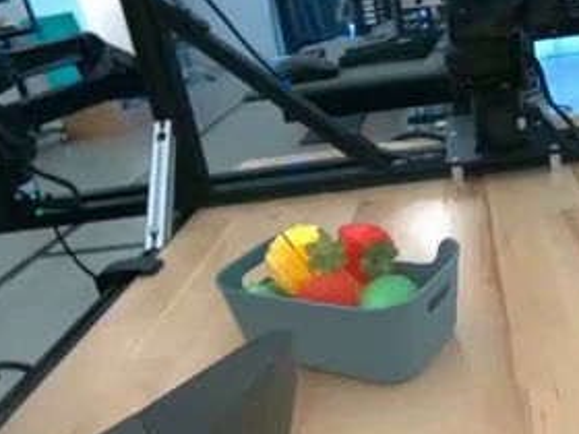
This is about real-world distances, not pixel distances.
(1) Checking: how far is the spot at x=269, y=13 from the spot at x=571, y=379? Tell me briefly.
Solution: 208.2 in
(2) I need to know: is the spot at x=48, y=9 over 300 in from the camera?
Solution: no
(3) What's the front-to-back distance from the spot at x=234, y=430 to the spot at x=269, y=13, relative to the camera? Tell me briefly.
Solution: That's about 208.4 in.
(4) For the log: distance between the spot at x=234, y=430 and the spot at x=180, y=218? Tell me briefly.
Solution: Approximately 28.9 in.
(5) Which is closer to where the photo was taken from, the spot at x=180, y=218 or the spot at x=166, y=271? Tell me briefly.
Solution: That's the spot at x=166, y=271.
